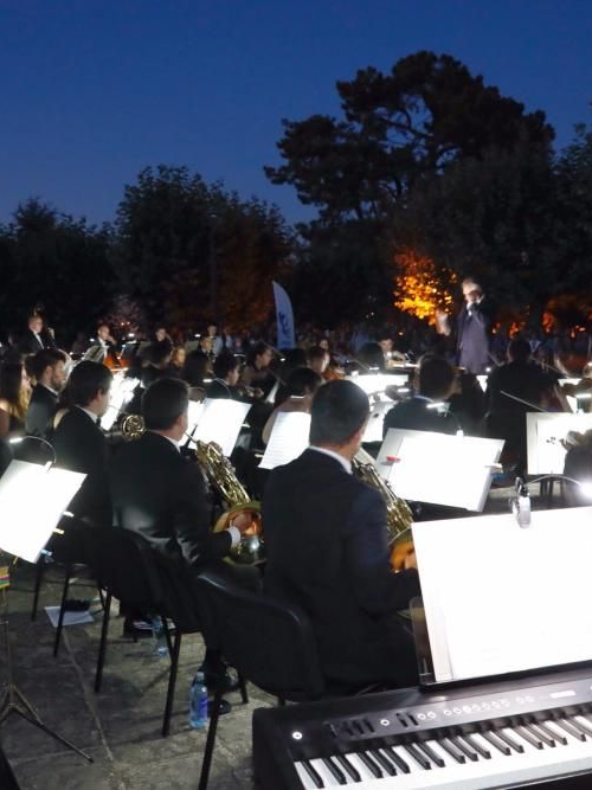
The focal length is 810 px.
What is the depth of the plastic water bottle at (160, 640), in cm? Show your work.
Opposite edges: (158, 617), (162, 659)
Physical size ≈ 27.8 cm
Size in pixels = √((162 − 158)² + (659 − 617)²) = 42 px
Depth = focal length × physical size ÷ size in pixels = 810 × 27.8 ÷ 42 = 536.1 cm
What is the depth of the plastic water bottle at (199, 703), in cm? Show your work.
Opposite edges: (199, 670), (199, 729)
Physical size ≈ 30.4 cm
Size in pixels = 729 − 670 = 59 px
Depth = focal length × physical size ÷ size in pixels = 810 × 30.4 ÷ 59 = 417.4 cm
